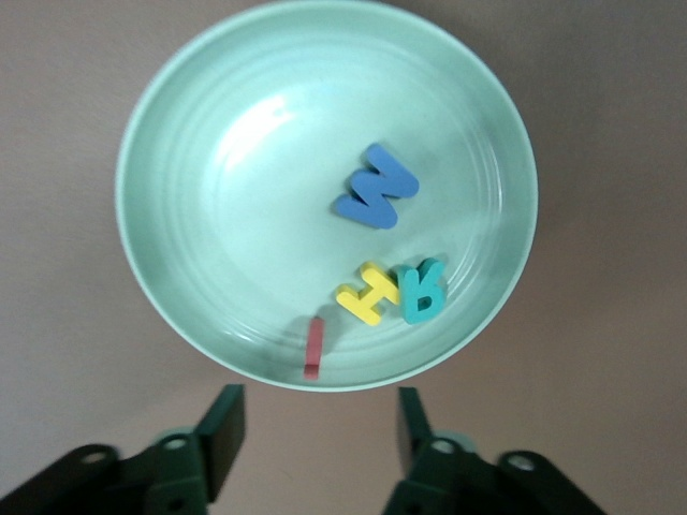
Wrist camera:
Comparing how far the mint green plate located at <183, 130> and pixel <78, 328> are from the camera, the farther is pixel <78, 328>.
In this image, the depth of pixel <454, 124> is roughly 196 millimetres.
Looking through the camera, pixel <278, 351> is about 251 millimetres away.
